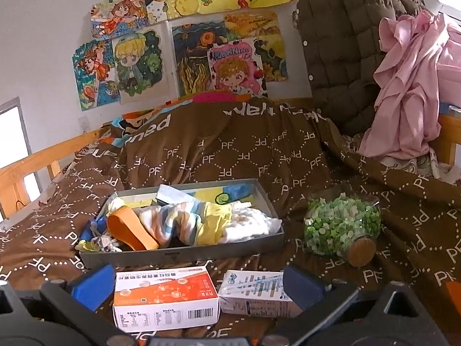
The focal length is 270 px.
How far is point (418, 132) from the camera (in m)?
0.390
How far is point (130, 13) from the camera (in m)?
1.063
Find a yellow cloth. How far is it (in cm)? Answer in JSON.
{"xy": [213, 224], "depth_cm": 41.8}
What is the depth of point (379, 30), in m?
0.470
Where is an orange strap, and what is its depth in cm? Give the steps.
Pixel: (131, 228)
Endpoints: (113, 211), (143, 250)
Size in the image = √((143 - 113)² + (250 - 211)²) = 49 px
Real size ≈ 8.3 cm
Depth = focal length · real size / size in the image = 270 · 8.3 / 49 = 45.7 cm
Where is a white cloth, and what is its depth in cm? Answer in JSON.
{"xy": [249, 221], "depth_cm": 40.3}
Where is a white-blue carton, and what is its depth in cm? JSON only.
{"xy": [252, 292], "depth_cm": 31.5}
